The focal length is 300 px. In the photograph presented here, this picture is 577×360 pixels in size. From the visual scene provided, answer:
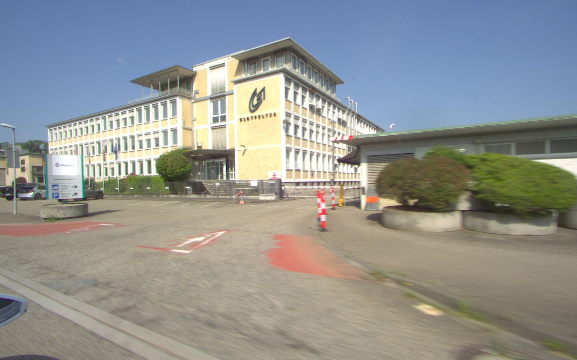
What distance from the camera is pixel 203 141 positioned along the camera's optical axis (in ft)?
120

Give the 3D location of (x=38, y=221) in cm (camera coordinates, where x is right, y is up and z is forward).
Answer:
(-1085, -149, 1277)

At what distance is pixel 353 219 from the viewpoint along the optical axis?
10.9 metres

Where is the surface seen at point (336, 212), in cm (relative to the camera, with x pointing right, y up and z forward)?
(213, -118, 1327)

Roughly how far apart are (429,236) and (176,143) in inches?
1361

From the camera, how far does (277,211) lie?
47.3 feet

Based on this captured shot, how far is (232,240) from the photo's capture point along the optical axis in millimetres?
7721

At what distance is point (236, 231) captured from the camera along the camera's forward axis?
906cm

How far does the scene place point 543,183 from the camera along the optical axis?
7032 mm

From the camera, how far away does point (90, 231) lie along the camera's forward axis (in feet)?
31.5

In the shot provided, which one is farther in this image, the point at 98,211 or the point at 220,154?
the point at 220,154

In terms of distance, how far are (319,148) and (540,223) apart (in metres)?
29.0

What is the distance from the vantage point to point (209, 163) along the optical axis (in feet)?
116

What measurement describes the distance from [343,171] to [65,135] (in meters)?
47.2

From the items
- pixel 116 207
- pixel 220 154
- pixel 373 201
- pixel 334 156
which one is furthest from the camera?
pixel 334 156

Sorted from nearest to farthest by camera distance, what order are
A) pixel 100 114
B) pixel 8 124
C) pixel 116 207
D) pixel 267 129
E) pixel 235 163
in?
pixel 8 124 → pixel 116 207 → pixel 267 129 → pixel 235 163 → pixel 100 114

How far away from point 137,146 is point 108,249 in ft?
122

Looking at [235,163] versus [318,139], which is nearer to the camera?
[235,163]

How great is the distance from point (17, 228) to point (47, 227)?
97 cm

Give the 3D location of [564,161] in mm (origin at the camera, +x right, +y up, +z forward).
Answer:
(9510, 800, 10172)

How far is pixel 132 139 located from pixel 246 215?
115 ft

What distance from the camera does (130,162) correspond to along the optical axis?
4068 centimetres

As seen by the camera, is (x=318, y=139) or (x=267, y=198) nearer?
(x=267, y=198)
